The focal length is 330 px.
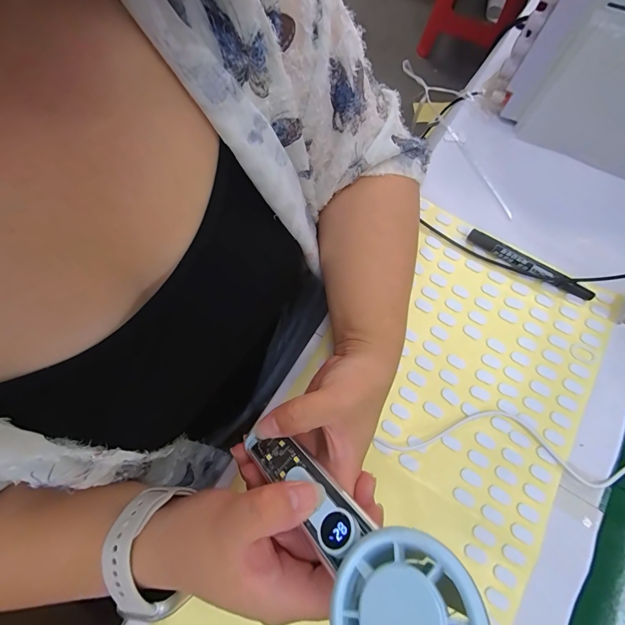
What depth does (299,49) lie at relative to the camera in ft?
0.66

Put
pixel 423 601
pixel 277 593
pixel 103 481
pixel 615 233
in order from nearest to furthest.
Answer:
pixel 423 601 < pixel 277 593 < pixel 103 481 < pixel 615 233

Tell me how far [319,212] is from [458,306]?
0.17 m

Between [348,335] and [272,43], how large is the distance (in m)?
0.19

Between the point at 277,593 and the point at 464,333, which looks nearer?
the point at 277,593

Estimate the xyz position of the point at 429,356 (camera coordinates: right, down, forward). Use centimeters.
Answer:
(11.2, 4.3, 31.9)

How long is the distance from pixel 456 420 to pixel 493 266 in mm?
166

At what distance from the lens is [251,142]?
196 mm

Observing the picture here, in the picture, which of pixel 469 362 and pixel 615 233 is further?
pixel 615 233

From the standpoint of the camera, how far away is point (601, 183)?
39.4cm

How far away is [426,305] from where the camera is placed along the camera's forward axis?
33.6 centimetres

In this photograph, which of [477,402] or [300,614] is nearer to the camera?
[300,614]

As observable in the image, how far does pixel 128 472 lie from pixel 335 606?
0.20 m

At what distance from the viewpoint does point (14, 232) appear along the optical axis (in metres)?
0.15

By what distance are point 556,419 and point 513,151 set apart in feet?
1.01

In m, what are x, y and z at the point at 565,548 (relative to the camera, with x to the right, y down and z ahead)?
(0.209, 0.196, 0.275)

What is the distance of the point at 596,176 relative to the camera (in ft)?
1.29

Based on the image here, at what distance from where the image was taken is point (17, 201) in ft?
0.49

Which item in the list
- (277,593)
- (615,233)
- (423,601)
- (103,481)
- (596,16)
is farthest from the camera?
(615,233)

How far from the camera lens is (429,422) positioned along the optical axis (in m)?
0.30

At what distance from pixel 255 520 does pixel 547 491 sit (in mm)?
265

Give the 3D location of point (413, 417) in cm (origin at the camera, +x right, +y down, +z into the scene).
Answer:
(9.1, 9.5, 30.1)

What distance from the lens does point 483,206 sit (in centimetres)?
40.8
